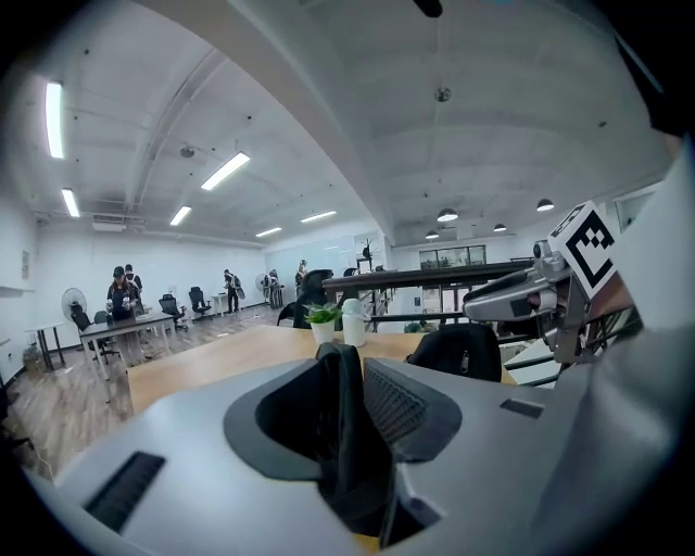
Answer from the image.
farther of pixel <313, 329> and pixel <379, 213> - pixel <379, 213>
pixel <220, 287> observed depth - 4.9 meters
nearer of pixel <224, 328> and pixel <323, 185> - pixel <224, 328>
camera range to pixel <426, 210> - 5.8 meters
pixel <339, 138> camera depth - 1.1 meters
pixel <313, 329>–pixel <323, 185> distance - 4.7 meters
